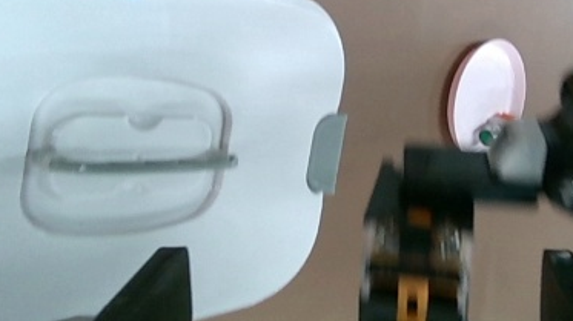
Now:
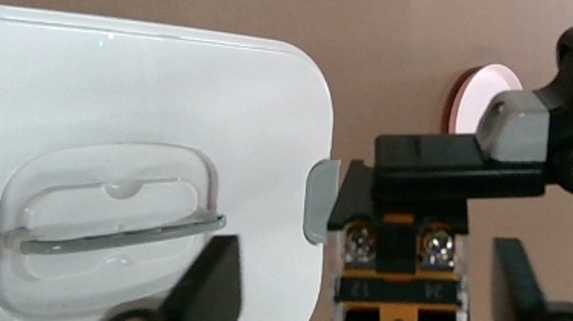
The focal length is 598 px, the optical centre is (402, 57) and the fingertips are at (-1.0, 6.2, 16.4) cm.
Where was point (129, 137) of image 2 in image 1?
[153, 73]
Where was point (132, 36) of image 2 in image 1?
out of view
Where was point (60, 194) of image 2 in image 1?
[86, 120]
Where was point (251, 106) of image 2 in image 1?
[268, 55]
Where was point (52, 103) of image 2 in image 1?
[85, 33]
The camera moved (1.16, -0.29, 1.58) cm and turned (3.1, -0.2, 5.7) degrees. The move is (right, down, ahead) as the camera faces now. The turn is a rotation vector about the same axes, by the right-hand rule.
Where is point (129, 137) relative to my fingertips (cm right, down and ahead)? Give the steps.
Same point in image 1: (153, 73)
Lens distortion: small
Corrected for the turn = (153, 73) rotated by (-3.1, 0.2, -5.7) degrees = (159, 130)
Shift in x = 159 - 129 = 30 px
Pixels from centre = 159 - 402 = -243 px
Depth = (focal length * move right - pixels from centre * move ahead) / shift = (598 * 1.16 - (-243) * 1.58) / 30 = (693.68 - (-383.94)) / 30 = 1077.62 / 30 = 35.9 cm
Right of the camera ≈ -16.6 cm
Down from the camera ≈ 4.9 cm
Offset = (right, down, depth) - fingertips = (-16.6, 4.9, 35.9) - (-1.0, 6.2, 16.4) = (-15.6, -1.3, 19.5) cm
Between the fingers? no
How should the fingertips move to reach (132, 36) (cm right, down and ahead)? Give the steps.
Same point in image 1: out of view, so can't triangulate
Depth ≈ 35.5 cm
Right of the camera ≈ -16.2 cm
Down from the camera ≈ -1.3 cm
Offset = (right, down, depth) - fingertips = (-16.2, -1.3, 35.5) - (-1.0, 6.2, 16.4) = (-15.2, -7.5, 19.1) cm
Between the fingers? no
